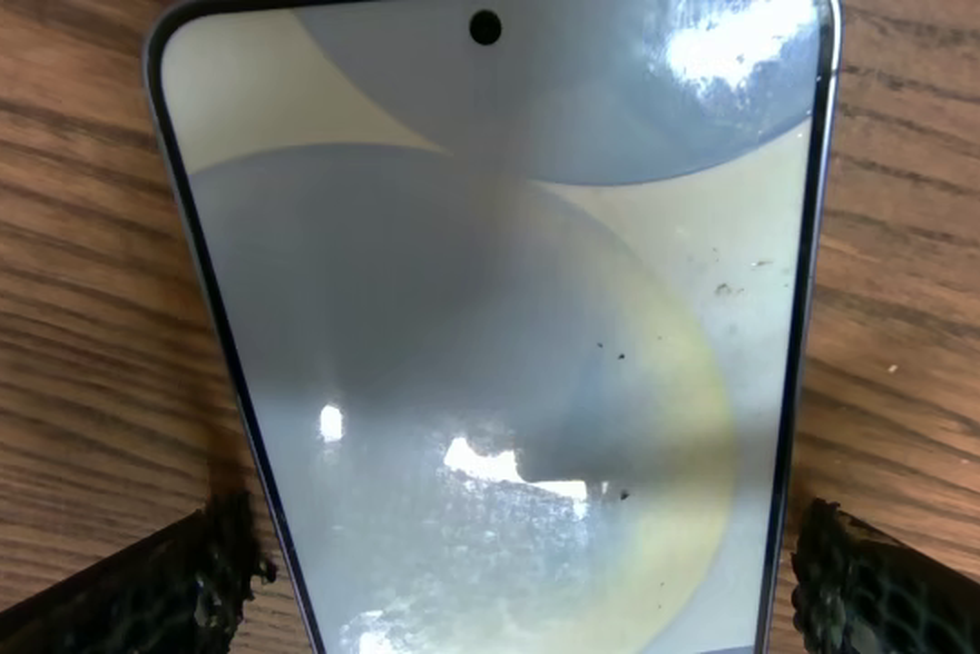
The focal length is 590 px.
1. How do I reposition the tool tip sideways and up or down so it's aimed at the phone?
Left: 0.1 centimeters and up: 4.0 centimeters.
